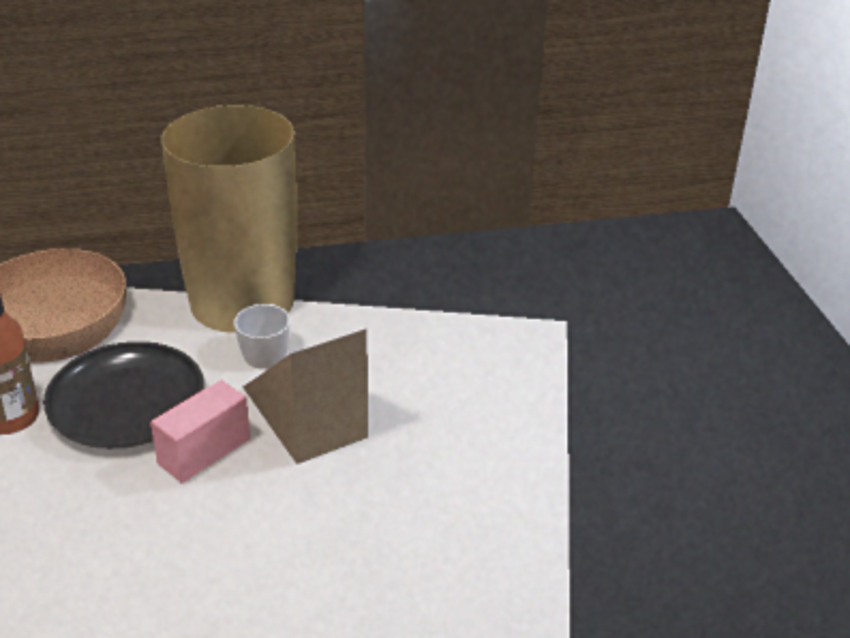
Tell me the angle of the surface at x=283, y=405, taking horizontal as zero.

About 90°

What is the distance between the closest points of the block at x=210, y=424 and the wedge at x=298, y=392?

About 2.0 centimeters

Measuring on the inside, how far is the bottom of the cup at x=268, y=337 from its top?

About 3.5 centimeters

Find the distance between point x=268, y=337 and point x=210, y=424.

About 11.6 centimeters

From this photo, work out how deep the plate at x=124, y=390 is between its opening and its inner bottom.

About 1.3 centimeters

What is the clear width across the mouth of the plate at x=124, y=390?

About 12.3 centimeters

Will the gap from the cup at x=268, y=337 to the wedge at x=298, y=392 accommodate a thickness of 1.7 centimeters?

Nope

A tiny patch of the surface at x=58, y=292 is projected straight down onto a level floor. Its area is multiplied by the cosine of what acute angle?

About 0°

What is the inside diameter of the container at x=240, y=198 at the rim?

About 10.9 centimeters

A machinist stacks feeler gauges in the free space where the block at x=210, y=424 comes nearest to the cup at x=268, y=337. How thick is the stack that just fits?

About 6.5 centimeters

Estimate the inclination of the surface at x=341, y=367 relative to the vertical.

About 0°

